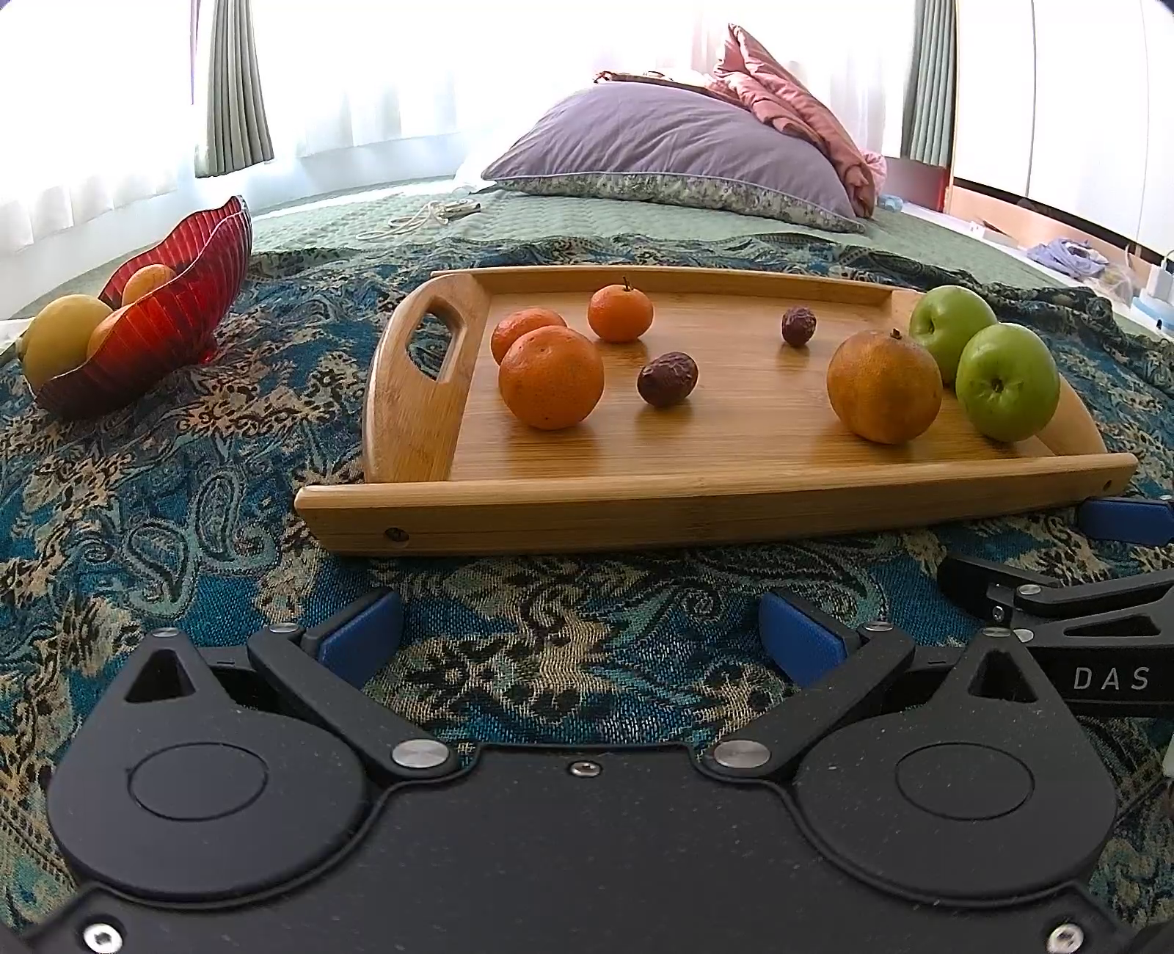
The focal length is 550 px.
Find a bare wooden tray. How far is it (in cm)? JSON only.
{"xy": [670, 492], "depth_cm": 15.4}
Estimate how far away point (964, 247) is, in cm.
77.1
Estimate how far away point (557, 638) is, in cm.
13.9
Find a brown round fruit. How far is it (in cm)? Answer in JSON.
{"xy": [882, 379], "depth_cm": 18.7}
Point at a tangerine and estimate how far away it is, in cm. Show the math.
Pixel: (552, 372)
Opposite edges: (519, 419), (584, 336)
Apparent span = √((584 - 519)² + (419 - 336)²) = 105 px
Physical span ≈ 4.0 cm
Distance = focal length · physical span / apparent span = 550 · 4.0 / 105 = 21.0 cm
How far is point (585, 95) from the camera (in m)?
0.896
